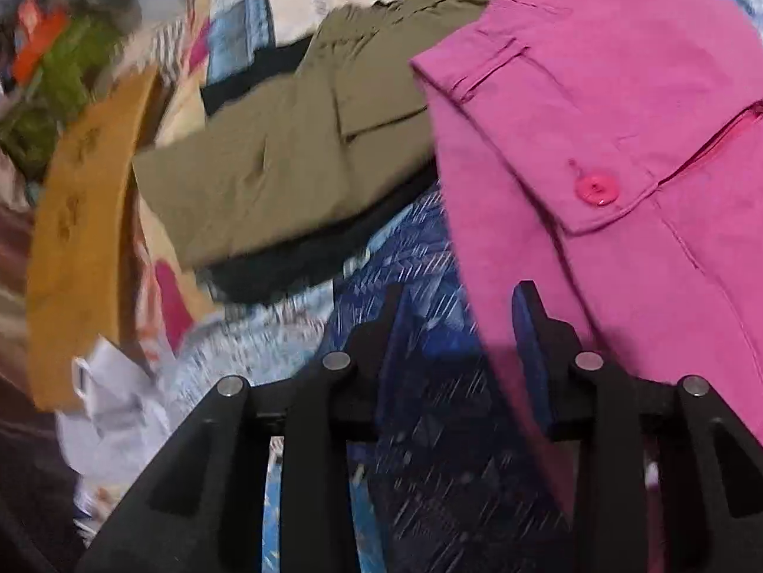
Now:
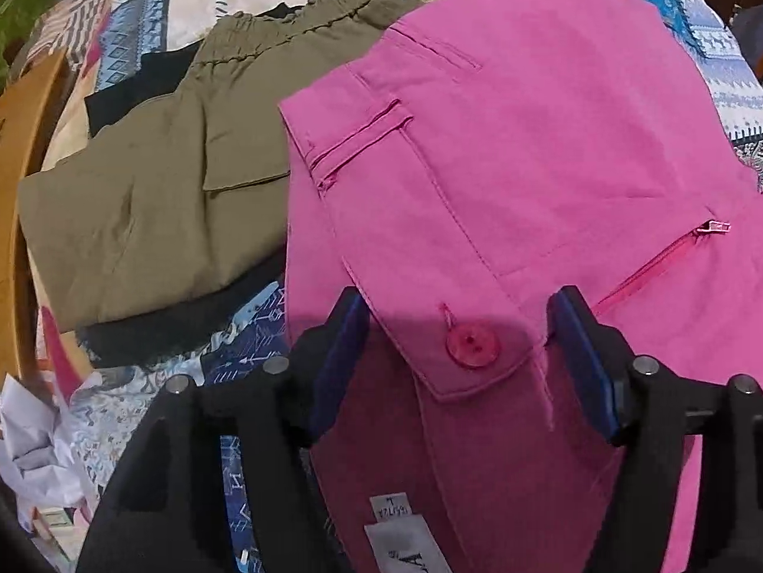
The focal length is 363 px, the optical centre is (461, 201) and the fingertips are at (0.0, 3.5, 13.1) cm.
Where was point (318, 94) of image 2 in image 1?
[445, 47]
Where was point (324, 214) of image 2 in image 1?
[467, 120]
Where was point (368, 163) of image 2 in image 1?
[498, 80]
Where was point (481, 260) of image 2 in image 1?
[599, 131]
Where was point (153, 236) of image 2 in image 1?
[290, 177]
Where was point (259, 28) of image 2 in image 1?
[368, 15]
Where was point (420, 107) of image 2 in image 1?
[531, 41]
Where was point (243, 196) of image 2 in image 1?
[379, 135]
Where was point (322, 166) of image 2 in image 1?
[461, 86]
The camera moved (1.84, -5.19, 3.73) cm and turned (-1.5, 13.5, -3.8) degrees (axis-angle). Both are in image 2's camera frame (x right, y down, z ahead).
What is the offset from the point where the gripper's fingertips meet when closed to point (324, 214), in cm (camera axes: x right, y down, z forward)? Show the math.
In image 1: (467, 120)
Lens distortion: small
Corrected for the turn = (467, 120) rotated by (1.5, -13.5, 3.8) degrees = (386, 106)
Shift in y = 106 - 214 = -108 px
Pixels from centre = 106 - 201 = -95 px
Depth = (focal length * move down - pixels from centre * move ahead) / shift = (363 * (-5.19) - (-95) * 3.73) / (-108) = (-1883.97 - (-354.35)) / (-108) = -1529.62 / (-108) = 14.2 cm
Right of the camera ≈ -5.6 cm
Down from the camera ≈ 0.5 cm
Offset = (right, down, depth) - fingertips = (-5.6, 0.5, 14.2) - (0.0, 3.5, 13.1) = (-5.6, -3.0, 1.1) cm
Between the fingers? no
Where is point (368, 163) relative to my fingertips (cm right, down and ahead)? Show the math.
In image 1: (498, 80)
Lens distortion: small
Corrected for the turn = (498, 80) rotated by (1.5, -13.5, 3.8) degrees = (420, 69)
Shift in y = 69 - 163 = -94 px
Pixels from centre = 69 - 201 = -132 px
Depth = (focal length * move down - pixels from centre * move ahead) / shift = (363 * (-5.19) - (-132) * 3.73) / (-94) = (-1883.97 - (-492.36)) / (-94) = -1391.61 / (-94) = 14.8 cm
Right of the camera = (x - centre x) * depth / focal length = (368 - 461) * 14.8 / 363 = -3.8 cm
Down from the camera = (y - centre y) * depth / focal length = (163 - 201) * 14.8 / 363 = -1.5 cm
Offset = (right, down, depth) - fingertips = (-3.8, -1.5, 14.8) - (0.0, 3.5, 13.1) = (-3.8, -5.0, 1.7) cm
Between the fingers? no
